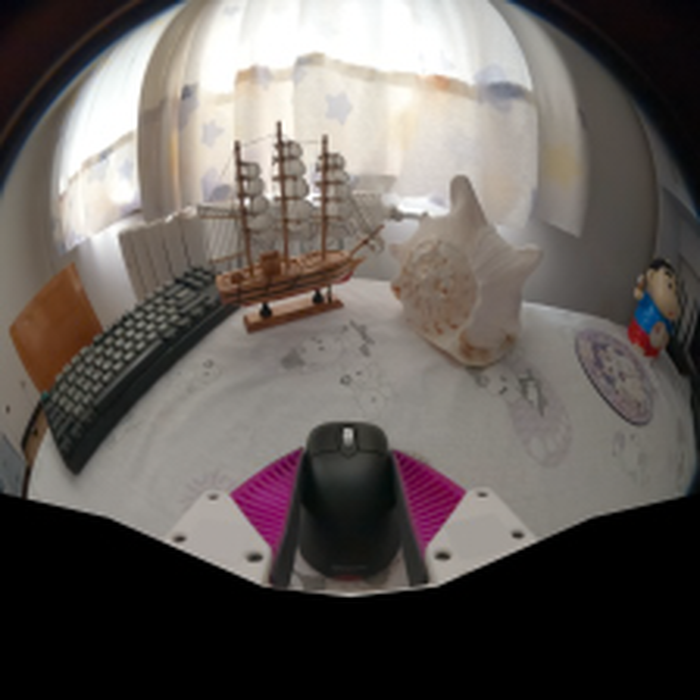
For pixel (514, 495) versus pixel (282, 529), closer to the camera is pixel (282, 529).
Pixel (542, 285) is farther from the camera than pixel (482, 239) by 35.2 centimetres.
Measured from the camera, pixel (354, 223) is 31.7 centimetres away.
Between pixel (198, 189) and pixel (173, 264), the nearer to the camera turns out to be pixel (198, 189).
